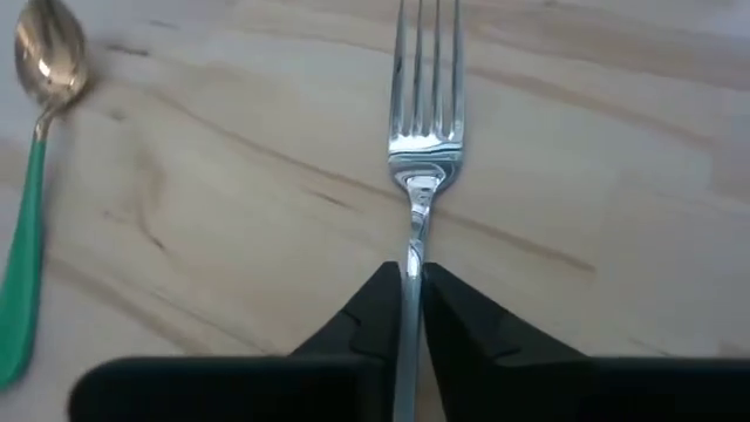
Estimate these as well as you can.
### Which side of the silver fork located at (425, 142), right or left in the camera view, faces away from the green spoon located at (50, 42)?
Right

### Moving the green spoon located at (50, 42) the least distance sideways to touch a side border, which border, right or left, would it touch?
Left

